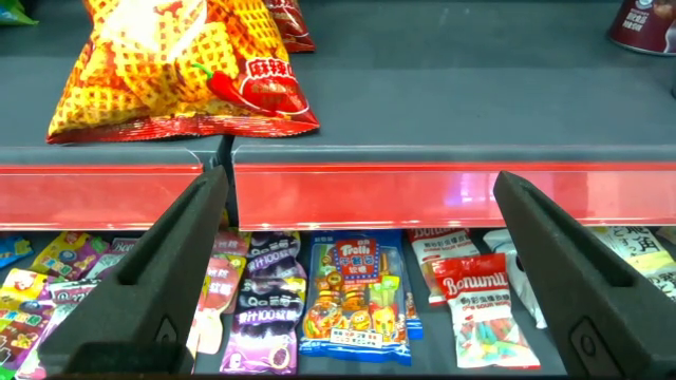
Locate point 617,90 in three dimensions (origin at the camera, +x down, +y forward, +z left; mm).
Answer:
(-86, 279, -229)

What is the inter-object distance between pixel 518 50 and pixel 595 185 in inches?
6.12

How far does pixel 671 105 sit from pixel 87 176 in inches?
17.50

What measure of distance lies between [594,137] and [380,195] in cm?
15.7

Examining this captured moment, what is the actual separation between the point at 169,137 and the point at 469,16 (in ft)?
1.12

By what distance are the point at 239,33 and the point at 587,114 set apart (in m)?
0.26

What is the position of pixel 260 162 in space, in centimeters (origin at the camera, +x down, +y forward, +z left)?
(-2.3, 24.1, 5.4)

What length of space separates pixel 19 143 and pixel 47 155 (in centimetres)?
2.5

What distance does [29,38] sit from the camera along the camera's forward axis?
357 mm

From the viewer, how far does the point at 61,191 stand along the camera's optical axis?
0.825 ft

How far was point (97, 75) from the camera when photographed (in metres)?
0.23

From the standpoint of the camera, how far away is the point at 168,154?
24.1 cm

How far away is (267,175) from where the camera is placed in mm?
246

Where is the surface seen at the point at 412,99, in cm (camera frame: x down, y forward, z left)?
(-7.5, 27.3, -5.9)

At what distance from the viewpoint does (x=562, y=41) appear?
1.114 ft

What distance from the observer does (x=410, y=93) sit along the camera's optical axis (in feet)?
0.92

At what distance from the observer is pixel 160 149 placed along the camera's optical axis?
0.24 m

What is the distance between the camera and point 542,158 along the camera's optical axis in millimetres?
238
